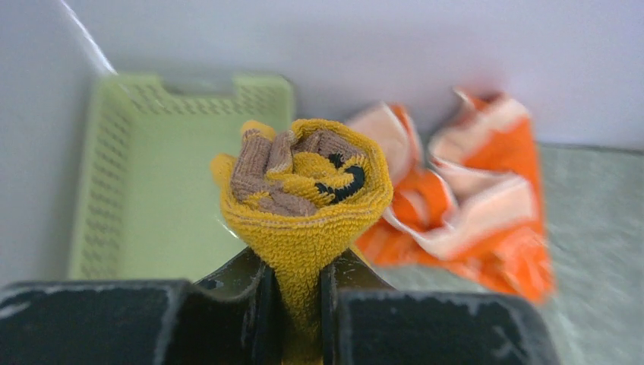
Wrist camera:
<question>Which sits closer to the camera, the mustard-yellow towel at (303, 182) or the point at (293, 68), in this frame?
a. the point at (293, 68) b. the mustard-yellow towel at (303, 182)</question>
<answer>b</answer>
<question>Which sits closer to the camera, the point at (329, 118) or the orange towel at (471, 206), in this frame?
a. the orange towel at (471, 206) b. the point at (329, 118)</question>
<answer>a</answer>
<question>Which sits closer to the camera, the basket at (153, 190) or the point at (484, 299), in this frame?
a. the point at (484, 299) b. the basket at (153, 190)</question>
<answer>a</answer>
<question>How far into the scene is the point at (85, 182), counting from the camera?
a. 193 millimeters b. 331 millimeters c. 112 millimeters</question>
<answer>b</answer>
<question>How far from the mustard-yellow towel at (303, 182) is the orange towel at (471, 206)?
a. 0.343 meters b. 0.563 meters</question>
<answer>a</answer>
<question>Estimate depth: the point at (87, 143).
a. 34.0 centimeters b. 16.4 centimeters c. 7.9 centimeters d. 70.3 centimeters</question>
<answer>a</answer>
